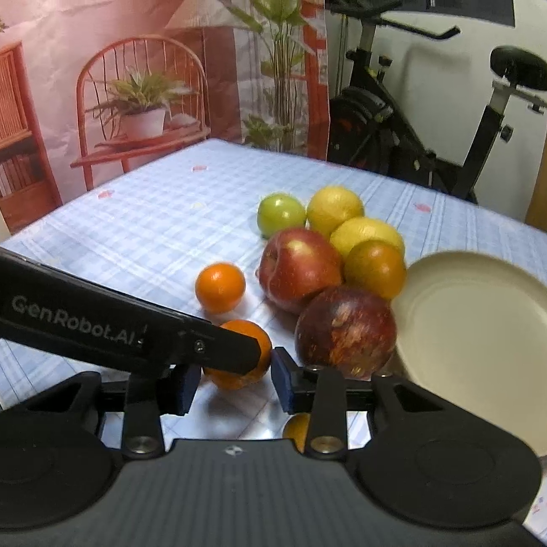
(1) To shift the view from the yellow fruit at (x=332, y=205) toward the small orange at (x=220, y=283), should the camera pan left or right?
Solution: Left.
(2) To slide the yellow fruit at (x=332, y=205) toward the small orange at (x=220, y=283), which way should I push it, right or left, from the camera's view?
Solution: Left.
